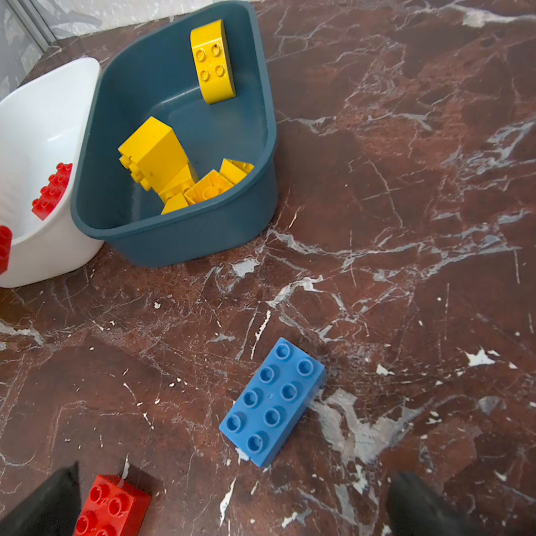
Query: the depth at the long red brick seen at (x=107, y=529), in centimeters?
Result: 18.8 cm
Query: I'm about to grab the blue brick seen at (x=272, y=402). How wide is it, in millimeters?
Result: 34 mm
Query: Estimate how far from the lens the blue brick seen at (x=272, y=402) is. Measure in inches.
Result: 7.5 in
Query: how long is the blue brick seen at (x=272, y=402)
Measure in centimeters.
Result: 6.4 cm
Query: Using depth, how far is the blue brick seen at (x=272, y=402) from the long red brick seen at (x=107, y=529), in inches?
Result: 4.5 in
